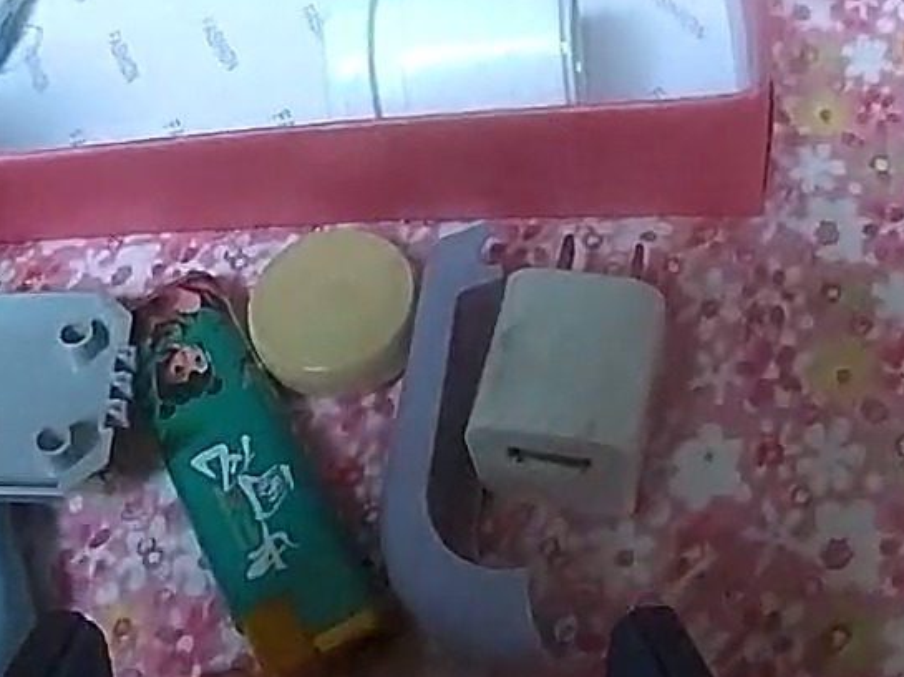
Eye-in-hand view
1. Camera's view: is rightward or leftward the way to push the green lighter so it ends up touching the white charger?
rightward
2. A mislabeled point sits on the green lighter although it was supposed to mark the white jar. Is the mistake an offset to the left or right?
left
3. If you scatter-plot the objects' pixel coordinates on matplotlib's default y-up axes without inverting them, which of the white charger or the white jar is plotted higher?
the white charger
